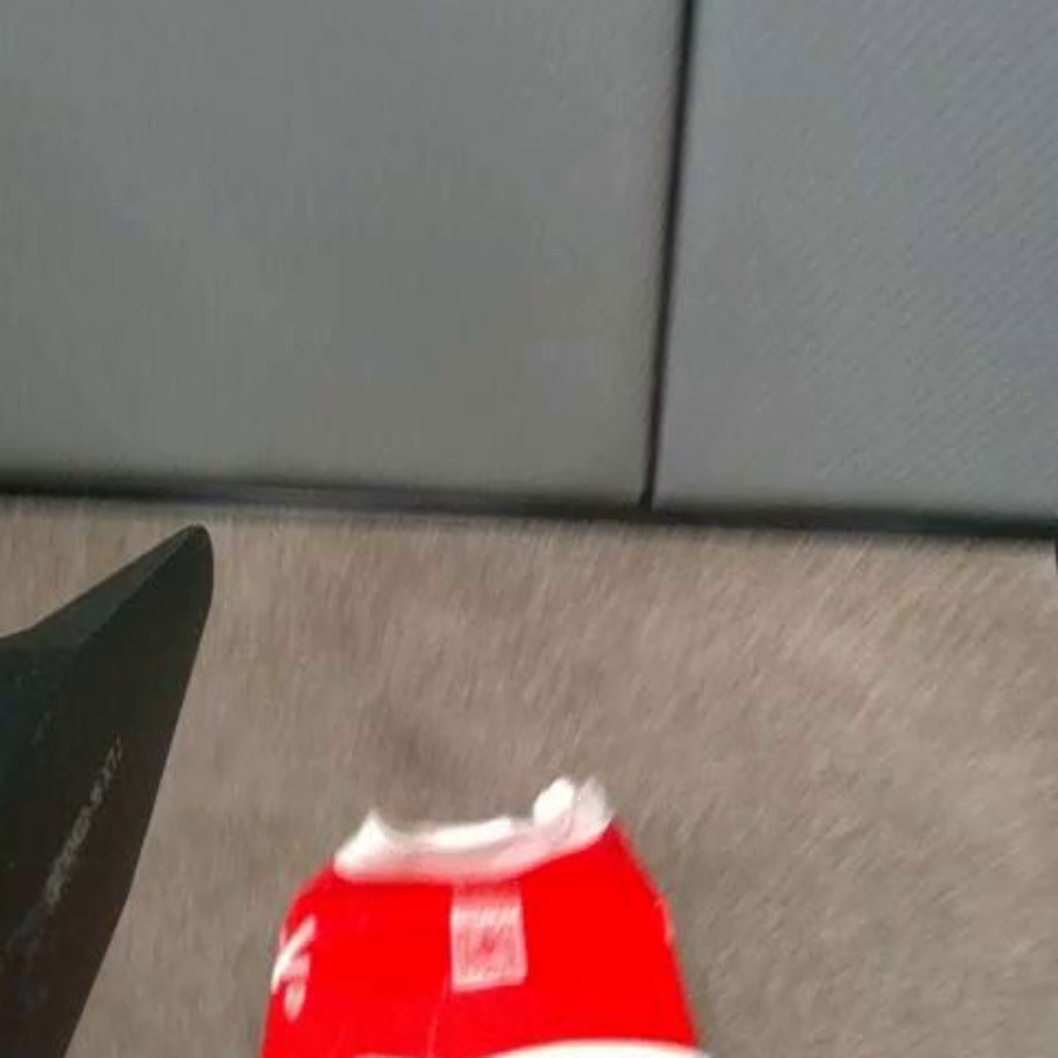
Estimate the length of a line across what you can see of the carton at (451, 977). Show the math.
Actual size ≈ 15.7 cm
Opposite edges: (265, 1015), (675, 932)
Size in pixels = √((675 − 265)² + (1015 − 932)²) = 418 px
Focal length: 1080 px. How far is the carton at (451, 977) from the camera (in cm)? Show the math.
Distance = focal length × actual size ÷ size in pixels = 1080 × 15.7 ÷ 418 = 40.6 cm
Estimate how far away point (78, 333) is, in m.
0.55
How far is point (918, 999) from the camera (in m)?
0.43
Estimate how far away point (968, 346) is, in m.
0.55
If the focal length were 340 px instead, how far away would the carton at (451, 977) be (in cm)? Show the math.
Distance = focal length × actual size ÷ size in pixels = 340 × 15.7 ÷ 418 = 12.8 cm
